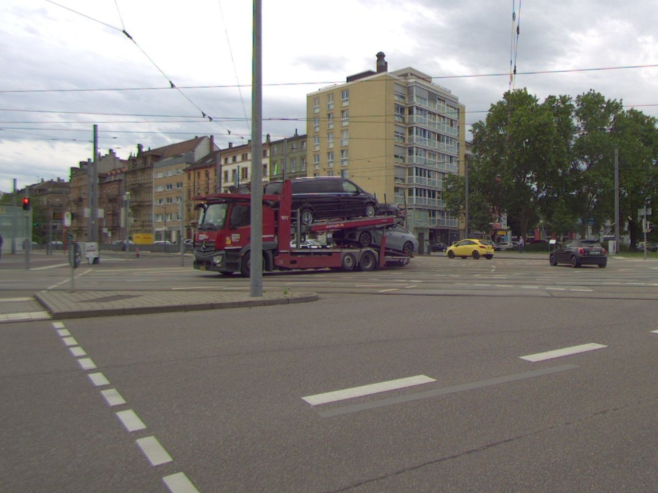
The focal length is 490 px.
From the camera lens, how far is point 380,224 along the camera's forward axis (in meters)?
22.6

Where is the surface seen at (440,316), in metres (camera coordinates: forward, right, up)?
(8.07, 1.86, -1.13)

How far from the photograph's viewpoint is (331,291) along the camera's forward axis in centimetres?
1093

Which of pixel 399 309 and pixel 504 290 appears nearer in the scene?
pixel 399 309

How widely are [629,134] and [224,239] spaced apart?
192 ft

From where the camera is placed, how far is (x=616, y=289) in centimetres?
1103

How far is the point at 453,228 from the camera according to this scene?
251ft

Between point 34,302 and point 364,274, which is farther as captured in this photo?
point 364,274

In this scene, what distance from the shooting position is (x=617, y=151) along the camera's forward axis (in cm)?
5448

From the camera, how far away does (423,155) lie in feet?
223

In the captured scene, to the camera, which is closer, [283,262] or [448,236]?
[283,262]

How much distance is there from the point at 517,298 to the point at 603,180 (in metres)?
51.0

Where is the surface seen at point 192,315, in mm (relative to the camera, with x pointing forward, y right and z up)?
(8265, -2171, -1070)

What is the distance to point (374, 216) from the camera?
21926 mm

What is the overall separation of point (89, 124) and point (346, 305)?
2613 cm

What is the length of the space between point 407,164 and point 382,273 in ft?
174

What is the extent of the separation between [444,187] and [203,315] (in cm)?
5695

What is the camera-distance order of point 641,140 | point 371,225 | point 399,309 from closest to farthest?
point 399,309
point 371,225
point 641,140

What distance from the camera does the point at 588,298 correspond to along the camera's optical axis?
967 cm

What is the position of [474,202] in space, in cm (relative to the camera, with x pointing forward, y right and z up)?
(5874, 1795, 526)

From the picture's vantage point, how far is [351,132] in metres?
67.8

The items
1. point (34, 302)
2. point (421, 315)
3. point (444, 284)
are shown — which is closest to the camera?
point (421, 315)

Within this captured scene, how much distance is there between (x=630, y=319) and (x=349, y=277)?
8.31 metres
